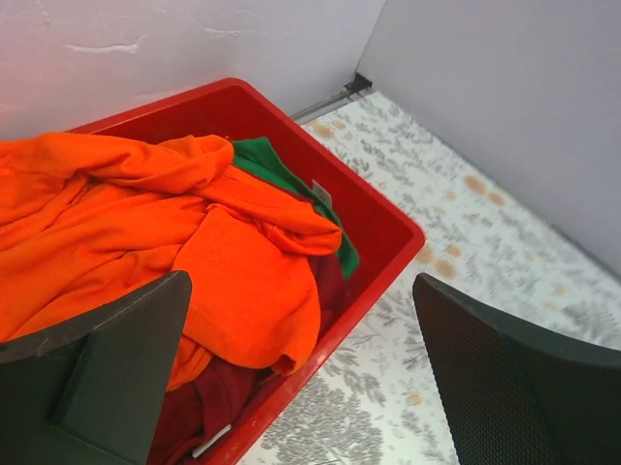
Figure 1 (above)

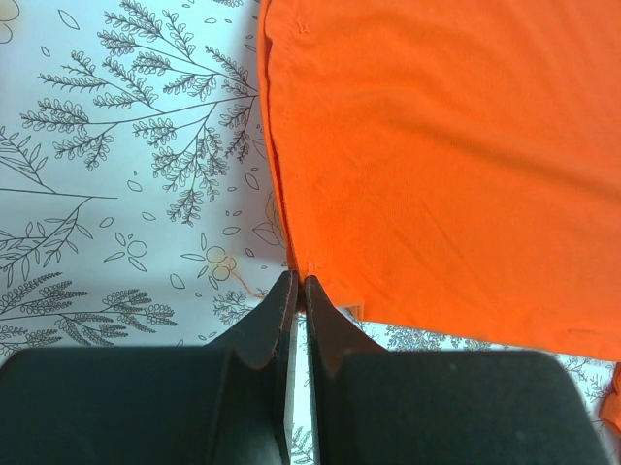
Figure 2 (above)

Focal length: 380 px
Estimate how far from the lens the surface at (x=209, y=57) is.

18.8 cm.

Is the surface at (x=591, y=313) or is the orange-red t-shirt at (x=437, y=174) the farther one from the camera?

The surface at (x=591, y=313).

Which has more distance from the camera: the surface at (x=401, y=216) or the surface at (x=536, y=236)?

The surface at (x=536, y=236).

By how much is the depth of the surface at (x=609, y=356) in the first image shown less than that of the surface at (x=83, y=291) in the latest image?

9.6 cm.

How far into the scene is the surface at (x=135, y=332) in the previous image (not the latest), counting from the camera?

10.3 cm.

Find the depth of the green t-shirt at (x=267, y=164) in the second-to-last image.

43.3 cm.

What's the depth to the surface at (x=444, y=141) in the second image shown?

24.3 cm.

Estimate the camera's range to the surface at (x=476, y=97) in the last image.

25.4 cm.

